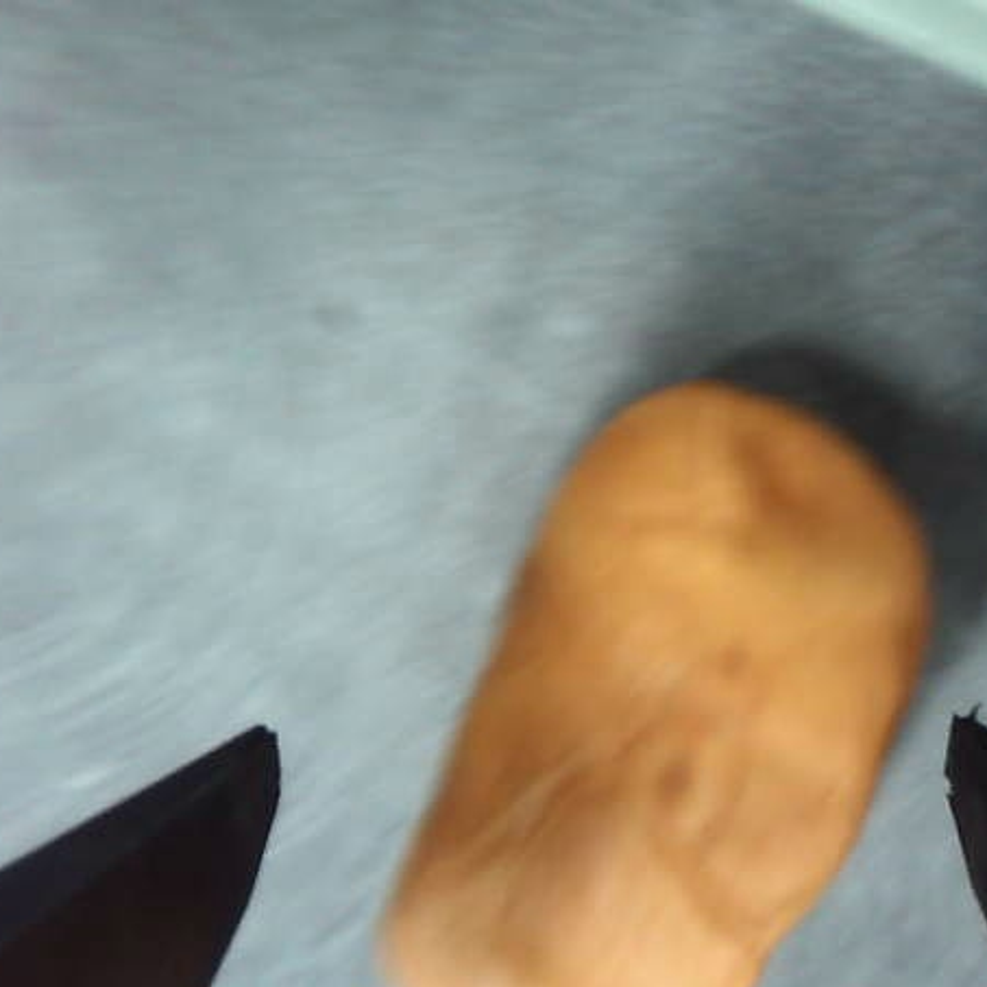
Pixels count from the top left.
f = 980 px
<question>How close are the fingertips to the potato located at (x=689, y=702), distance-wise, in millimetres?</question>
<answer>19</answer>
